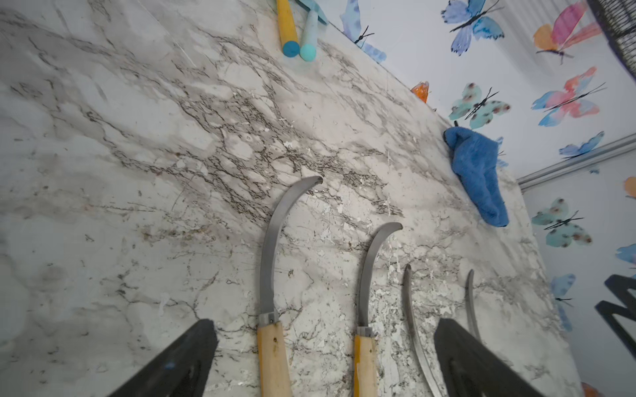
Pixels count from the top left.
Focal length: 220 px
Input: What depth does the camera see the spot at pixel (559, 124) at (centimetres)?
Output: 57.9 cm.
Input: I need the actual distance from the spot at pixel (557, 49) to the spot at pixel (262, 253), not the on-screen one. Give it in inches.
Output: 26.9 in.
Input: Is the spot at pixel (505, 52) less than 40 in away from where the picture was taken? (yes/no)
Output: Yes.
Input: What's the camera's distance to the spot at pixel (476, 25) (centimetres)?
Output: 44.6 cm.
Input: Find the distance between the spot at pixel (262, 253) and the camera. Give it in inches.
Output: 8.3 in.
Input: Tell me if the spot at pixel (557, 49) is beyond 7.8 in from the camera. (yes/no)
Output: Yes.
